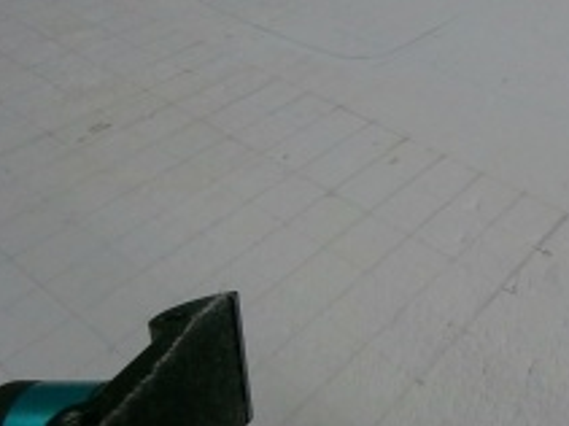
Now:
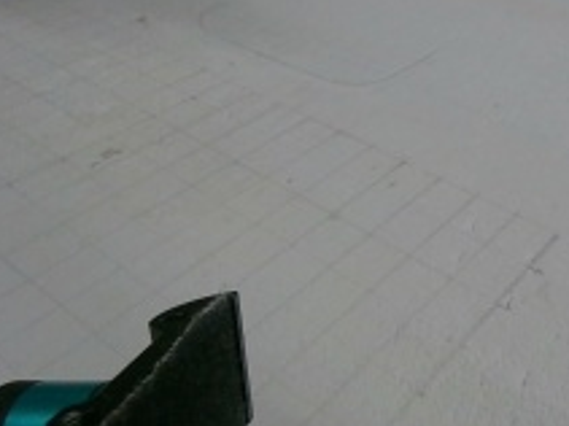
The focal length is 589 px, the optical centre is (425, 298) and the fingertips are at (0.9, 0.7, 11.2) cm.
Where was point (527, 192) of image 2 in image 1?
[536, 170]
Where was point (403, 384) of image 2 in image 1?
[400, 371]
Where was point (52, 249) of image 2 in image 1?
[35, 226]
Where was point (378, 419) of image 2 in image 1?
[373, 408]
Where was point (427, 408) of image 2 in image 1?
[425, 397]
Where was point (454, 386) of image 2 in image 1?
[455, 374]
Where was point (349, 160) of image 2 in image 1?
[349, 136]
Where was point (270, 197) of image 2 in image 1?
[265, 173]
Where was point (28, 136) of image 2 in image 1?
[14, 109]
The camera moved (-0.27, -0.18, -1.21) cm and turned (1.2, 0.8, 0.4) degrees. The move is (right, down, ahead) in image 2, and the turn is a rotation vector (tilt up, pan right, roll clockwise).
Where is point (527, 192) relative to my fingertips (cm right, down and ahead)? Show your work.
Match in image 1: (536, 170)
Lens distortion: small
With the camera's turn undone = (536, 170) rotated by (-1.2, -0.8, -0.4) degrees = (526, 182)
Parallax in y = 182 - 192 = -10 px
Pixels from centre = 182 - 298 = -116 px
Depth = (focal length * move down - pixels from centre * move ahead) / parallax = (589 * (-0.18) - (-116) * (-1.21)) / (-10) = (-106.02 - 140.36) / (-10) = -246.38 / (-10) = 24.6 cm
Right of the camera = (x - centre x) * depth / focal length = (527 - 425) * 24.6 / 589 = 4.3 cm
Down from the camera = (y - centre y) * depth / focal length = (192 - 298) * 24.6 / 589 = -4.4 cm
From the fingertips = (right, down, depth) - fingertips = (4.3, -4.4, 24.6) - (0.9, 0.7, 11.2) = (3.4, -5.1, 13.4) cm
Would the fingertips close on that exact spot? no
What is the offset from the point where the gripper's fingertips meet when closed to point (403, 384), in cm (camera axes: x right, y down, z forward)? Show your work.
Match in image 1: (400, 371)
Lens distortion: small
With the camera's turn undone = (400, 371) rotated by (-1.2, -0.8, -0.4) degrees = (392, 384)
Parallax in x = 392 - 403 = -11 px
Pixels from centre = 392 - 425 = -33 px
Depth = (focal length * move right - pixels from centre * move ahead) / parallax = (589 * (-0.27) - (-33) * (-1.21)) / (-11) = (-159.03 - 39.93) / (-11) = -198.96 / (-11) = 18.1 cm
Right of the camera = (x - centre x) * depth / focal length = (403 - 425) * 18.1 / 589 = -0.7 cm
Down from the camera = (y - centre y) * depth / focal length = (384 - 298) * 18.1 / 589 = 2.6 cm
From the fingertips = (right, down, depth) - fingertips = (-0.7, 2.6, 18.1) - (0.9, 0.7, 11.2) = (-1.6, 1.9, 6.9) cm
Would the fingertips close on that exact spot? no
